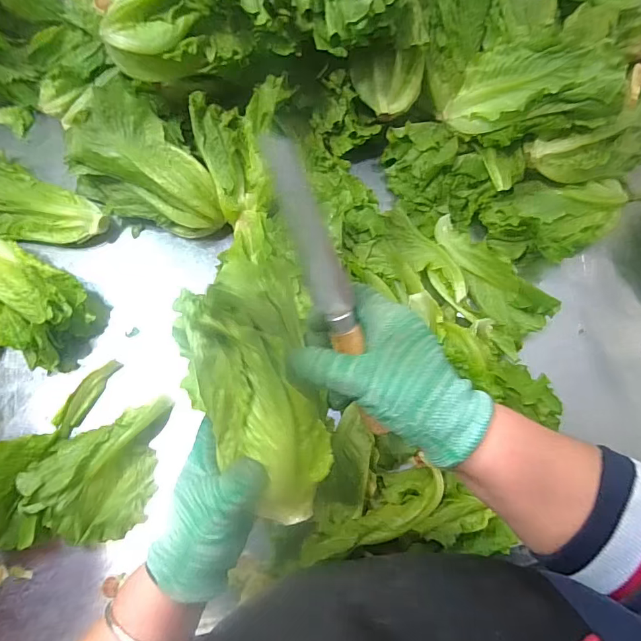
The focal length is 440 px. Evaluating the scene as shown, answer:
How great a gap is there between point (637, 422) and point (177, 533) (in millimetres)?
1121

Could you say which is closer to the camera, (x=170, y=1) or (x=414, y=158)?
(x=170, y=1)

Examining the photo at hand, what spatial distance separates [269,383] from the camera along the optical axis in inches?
9.93

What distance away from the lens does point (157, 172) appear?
1.588 feet

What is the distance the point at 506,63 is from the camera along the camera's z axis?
1.607 ft

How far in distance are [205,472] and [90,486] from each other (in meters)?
0.21

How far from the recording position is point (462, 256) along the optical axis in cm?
51.7

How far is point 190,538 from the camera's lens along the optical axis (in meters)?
0.28

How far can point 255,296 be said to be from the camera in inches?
10.31

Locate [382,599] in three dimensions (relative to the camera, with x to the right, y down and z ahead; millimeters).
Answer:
(35, 156, 251)

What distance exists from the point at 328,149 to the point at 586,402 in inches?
38.86

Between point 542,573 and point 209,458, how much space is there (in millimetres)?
220

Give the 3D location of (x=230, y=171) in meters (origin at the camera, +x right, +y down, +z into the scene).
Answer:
(-0.104, -0.173, 0.502)

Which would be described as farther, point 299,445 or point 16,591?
point 16,591

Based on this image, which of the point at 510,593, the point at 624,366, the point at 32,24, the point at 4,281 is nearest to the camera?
the point at 510,593

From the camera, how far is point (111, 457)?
0.44m

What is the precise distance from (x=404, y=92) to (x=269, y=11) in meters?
0.18

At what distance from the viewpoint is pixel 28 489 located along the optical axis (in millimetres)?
417

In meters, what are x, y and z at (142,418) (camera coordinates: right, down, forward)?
(-0.184, 0.101, 0.457)

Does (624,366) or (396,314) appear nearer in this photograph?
(396,314)

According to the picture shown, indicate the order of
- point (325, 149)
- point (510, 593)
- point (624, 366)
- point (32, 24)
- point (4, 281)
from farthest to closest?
point (624, 366) → point (32, 24) → point (325, 149) → point (4, 281) → point (510, 593)

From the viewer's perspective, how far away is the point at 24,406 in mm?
485

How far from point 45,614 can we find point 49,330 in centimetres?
27.1
